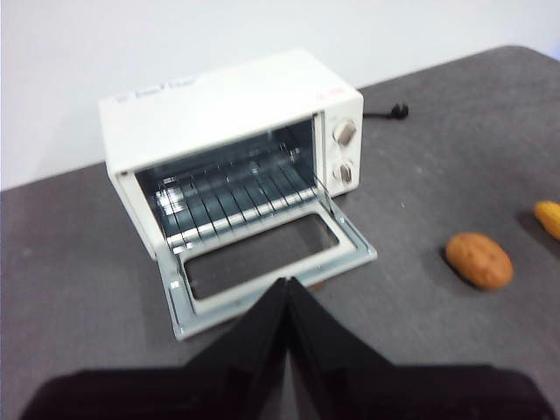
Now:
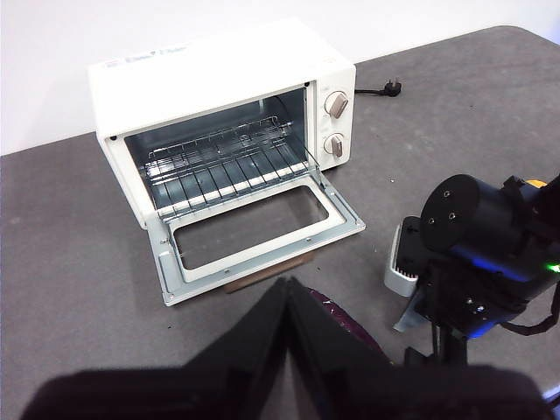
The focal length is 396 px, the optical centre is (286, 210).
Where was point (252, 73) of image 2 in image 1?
[260, 103]
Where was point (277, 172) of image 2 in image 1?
[286, 198]
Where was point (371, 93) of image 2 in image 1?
[378, 116]
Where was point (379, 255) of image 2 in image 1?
[392, 283]
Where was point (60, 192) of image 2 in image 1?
[71, 223]
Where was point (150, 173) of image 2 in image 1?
[160, 204]
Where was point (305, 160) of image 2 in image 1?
[314, 186]
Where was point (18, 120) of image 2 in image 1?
[31, 151]
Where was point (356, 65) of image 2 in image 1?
[363, 90]
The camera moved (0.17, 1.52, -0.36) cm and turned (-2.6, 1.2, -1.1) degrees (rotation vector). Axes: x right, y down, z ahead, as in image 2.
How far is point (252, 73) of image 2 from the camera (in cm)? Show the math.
Same point in image 1: (260, 103)
Lens distortion: small
With the camera's turn undone = (260, 103) rotated by (2.6, -1.2, 1.1) degrees = (254, 83)
Shift in y = 83 − 73 = 10 px
Pixels from centre = 83 − 210 = -127 px
Depth = (focal length × move down − pixels from centre × move ahead) ÷ shift = (396 × 1.52 − (-127) × (-0.36)) ÷ 10 = (601.92 − 45.72) ÷ 10 = 556.2 ÷ 10 = 55.6 cm
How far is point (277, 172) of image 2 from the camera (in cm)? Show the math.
Same point in image 1: (286, 198)
Lens distortion: small
With the camera's turn undone = (286, 198) rotated by (2.6, -1.2, 1.1) degrees = (278, 180)
Shift in y = 180 − 172 = 8 px, too small to triangulate
Depth by eye ≈ 65.3 cm
